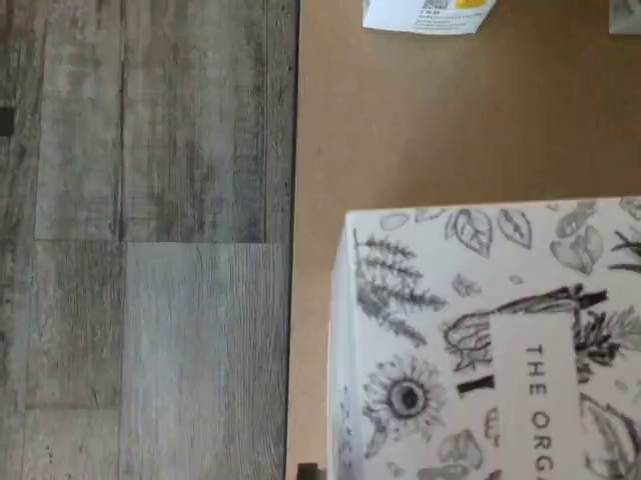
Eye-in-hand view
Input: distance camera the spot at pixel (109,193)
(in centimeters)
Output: approx. 36.5 cm
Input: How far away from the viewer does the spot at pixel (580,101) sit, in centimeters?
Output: approx. 30.8 cm
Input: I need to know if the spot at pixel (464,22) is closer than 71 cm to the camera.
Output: yes
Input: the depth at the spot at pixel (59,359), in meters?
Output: approx. 0.353 m
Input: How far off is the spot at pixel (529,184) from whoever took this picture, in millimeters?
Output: approx. 303 mm
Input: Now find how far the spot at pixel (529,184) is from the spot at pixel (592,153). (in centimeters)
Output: approx. 3.6 cm
